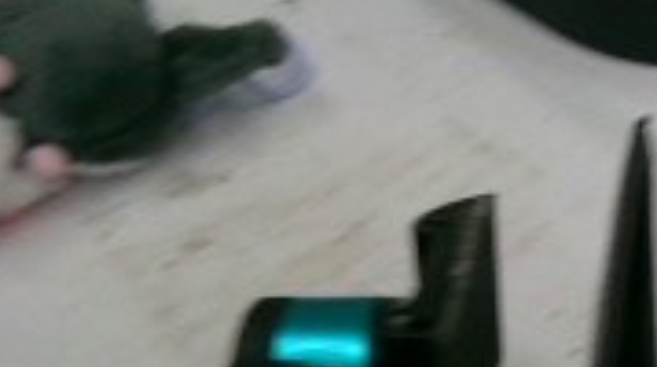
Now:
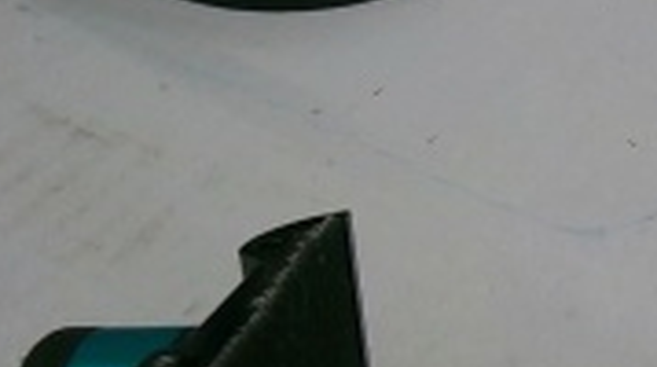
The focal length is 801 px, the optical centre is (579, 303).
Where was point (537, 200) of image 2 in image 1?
out of view
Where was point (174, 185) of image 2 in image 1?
[551, 204]
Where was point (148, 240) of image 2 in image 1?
[527, 247]
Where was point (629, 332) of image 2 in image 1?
out of view
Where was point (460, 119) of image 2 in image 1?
out of view
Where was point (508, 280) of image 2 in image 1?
out of view
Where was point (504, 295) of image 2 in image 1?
out of view
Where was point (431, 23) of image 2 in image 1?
out of view
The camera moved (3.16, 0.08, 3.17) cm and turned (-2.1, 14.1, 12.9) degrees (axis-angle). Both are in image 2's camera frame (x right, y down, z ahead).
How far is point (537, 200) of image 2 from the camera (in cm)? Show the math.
In image 1: out of view, so can't triangulate
Depth by eye ≈ 22.7 cm
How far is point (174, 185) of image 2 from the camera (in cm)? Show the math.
In image 1: (551, 204)
Lens distortion: small
With the camera's turn undone = (551, 204) rotated by (2.1, -14.1, -12.9) degrees = (322, 201)
Parallax in x = 322 − 174 = 148 px
Pixels from centre = 322 − 579 = -257 px
Depth = (focal length × move right − pixels from centre × move ahead) / parallax = (801 × 3.16 − (-257) × 3.17) / 148 = (2531.16 − (-814.69)) / 148 = 3345.85 / 148 = 22.6 cm
